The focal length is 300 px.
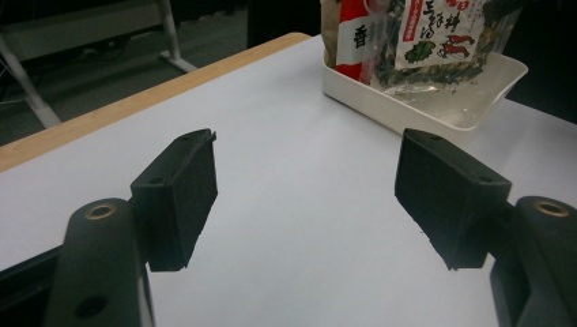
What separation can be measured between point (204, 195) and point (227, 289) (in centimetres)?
16.9

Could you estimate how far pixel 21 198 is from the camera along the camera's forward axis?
288 millimetres

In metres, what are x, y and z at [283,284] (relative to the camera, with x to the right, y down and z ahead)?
(-0.004, 0.099, 0.243)

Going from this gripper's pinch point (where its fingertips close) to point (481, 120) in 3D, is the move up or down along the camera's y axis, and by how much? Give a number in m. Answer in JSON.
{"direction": "up", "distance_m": 0.045}

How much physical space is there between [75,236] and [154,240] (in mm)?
18

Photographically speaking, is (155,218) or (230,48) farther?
(230,48)

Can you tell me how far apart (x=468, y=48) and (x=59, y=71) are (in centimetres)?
207.4

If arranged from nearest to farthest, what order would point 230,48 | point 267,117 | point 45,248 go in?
point 45,248
point 267,117
point 230,48

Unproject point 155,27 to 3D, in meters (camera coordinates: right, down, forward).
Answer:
(-0.927, -0.948, 2.050)

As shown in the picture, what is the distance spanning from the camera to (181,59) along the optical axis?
1826 mm

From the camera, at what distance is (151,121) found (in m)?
0.386

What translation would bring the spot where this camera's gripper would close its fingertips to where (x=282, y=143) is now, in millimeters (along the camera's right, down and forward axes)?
(-12, -21, 266)

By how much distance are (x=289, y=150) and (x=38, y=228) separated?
259 mm

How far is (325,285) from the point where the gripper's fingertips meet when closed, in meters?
0.175

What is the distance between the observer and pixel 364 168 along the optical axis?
1.150 ft

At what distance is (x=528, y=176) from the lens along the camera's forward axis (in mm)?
359

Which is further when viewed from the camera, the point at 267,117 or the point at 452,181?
the point at 267,117

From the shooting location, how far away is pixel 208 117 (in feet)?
1.319

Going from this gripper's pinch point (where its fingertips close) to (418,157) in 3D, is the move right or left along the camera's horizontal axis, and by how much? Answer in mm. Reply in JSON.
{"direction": "right", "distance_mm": 38}

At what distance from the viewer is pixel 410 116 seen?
0.365 meters

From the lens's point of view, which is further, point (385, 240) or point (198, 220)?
point (385, 240)

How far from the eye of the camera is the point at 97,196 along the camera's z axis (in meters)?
0.295

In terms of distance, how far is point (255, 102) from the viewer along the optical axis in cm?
43.5

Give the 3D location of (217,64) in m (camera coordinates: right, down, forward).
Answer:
(-0.133, -0.184, 0.547)

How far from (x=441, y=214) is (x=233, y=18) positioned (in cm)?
274.9

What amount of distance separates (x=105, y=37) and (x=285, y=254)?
1.730m

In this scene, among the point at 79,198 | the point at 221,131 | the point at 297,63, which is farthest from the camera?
the point at 297,63
